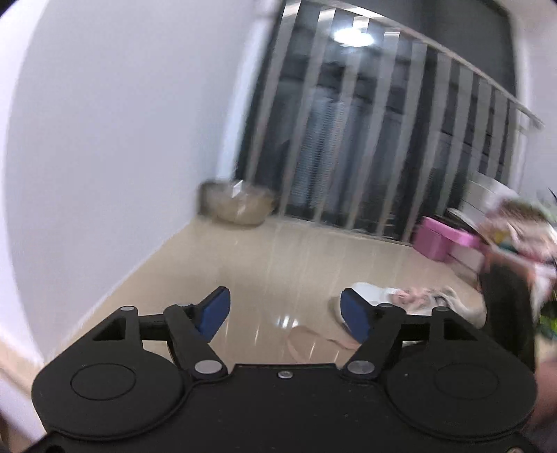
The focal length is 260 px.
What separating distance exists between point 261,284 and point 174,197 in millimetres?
267

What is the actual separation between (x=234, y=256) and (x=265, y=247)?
0.108m

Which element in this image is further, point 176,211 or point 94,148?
point 176,211

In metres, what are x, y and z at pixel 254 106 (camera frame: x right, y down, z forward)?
(-0.102, -0.439, 0.815)

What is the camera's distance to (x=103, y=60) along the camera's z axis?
0.525 feet

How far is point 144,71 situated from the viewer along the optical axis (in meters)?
0.248

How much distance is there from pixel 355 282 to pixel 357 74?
2.459 feet

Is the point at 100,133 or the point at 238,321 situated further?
the point at 238,321

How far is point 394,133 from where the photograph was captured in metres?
0.864

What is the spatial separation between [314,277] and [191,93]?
45.7cm

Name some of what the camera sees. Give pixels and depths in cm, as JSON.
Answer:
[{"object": "pink box", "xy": [442, 240], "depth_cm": 78.1}]

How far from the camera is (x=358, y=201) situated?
92.1 cm

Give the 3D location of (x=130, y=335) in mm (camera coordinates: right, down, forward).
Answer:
(-48, 32, 65)

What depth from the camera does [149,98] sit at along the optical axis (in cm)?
29.0

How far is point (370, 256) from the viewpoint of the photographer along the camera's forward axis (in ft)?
2.435

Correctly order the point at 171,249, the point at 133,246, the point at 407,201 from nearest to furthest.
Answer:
the point at 133,246 → the point at 171,249 → the point at 407,201

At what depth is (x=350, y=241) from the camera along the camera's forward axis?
857 mm

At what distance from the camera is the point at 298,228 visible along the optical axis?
0.865 metres
